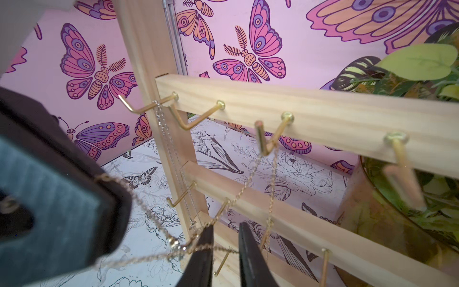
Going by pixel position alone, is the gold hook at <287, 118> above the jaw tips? Yes.
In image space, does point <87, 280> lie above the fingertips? No.
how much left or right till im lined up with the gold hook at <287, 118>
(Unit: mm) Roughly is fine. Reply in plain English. The lateral offset of the gold hook at <287, 118> from the gripper fingertips is 29 mm to the right.
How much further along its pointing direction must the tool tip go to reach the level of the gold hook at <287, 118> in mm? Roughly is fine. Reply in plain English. Only counting the approach direction, the gold hook at <287, 118> is forward of the fingertip plane by 12 mm.
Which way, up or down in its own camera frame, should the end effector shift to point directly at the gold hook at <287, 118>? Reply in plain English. Judging by the wrist camera, the tool tip reaches alignment with the gold hook at <287, 118> by moving up.
